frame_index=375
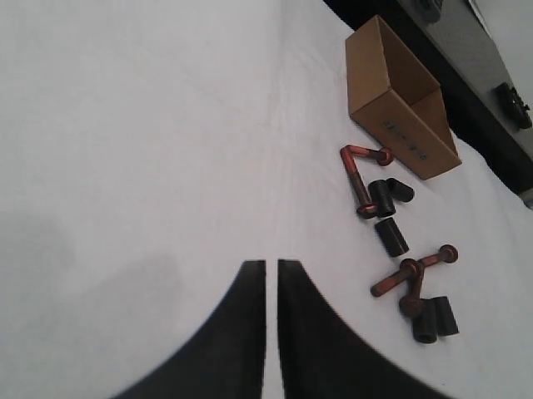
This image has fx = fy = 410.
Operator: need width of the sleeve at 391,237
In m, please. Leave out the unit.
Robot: 0.019
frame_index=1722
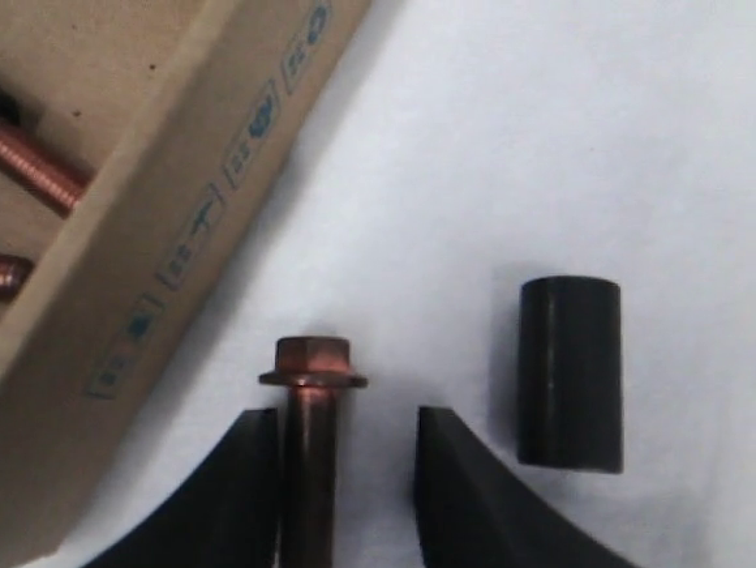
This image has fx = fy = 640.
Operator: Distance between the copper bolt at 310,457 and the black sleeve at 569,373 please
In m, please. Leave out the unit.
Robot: 0.049
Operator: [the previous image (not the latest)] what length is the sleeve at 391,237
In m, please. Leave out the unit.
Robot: 0.035
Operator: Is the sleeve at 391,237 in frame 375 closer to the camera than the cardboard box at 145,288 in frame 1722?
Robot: no
